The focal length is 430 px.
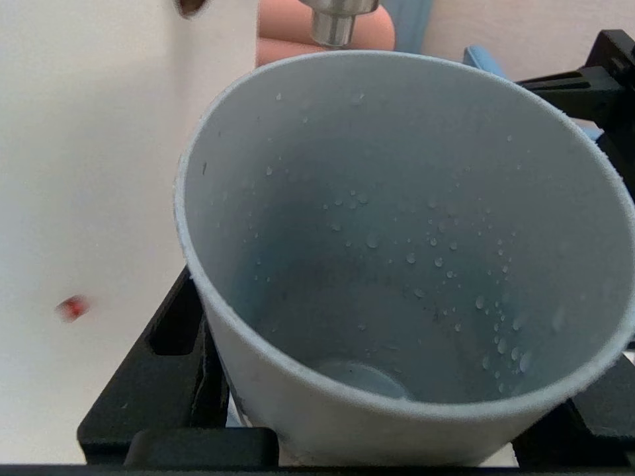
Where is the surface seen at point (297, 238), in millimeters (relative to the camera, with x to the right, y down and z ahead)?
(-6, 0, 131)

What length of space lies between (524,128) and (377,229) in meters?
0.053

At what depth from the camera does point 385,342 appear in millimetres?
155

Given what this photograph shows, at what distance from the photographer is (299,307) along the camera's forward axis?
15.0cm

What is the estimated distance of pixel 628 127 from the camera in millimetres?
340

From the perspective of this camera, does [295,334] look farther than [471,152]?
Yes

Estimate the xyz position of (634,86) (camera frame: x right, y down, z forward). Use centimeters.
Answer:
(25.0, -12.0, 33.7)

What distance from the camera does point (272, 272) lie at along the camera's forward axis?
0.435ft

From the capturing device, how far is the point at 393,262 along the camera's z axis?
139mm

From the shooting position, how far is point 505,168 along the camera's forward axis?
10.2cm

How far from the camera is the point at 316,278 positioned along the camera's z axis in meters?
0.147

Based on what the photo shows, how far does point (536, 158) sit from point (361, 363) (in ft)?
0.335

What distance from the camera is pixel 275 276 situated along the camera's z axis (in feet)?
0.444

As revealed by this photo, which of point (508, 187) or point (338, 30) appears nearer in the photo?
point (508, 187)

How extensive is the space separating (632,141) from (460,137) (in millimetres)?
316

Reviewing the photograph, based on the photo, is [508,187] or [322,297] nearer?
[508,187]

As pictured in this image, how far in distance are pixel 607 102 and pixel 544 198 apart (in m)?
0.330
